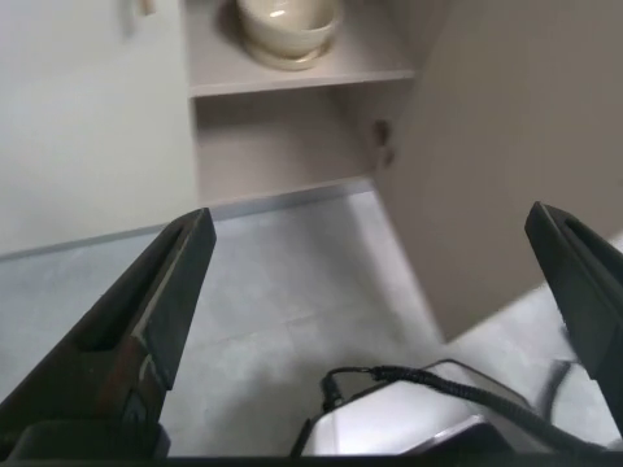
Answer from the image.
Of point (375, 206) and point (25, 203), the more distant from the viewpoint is point (375, 206).
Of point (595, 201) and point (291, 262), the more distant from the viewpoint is point (291, 262).
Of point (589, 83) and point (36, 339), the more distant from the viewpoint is point (36, 339).
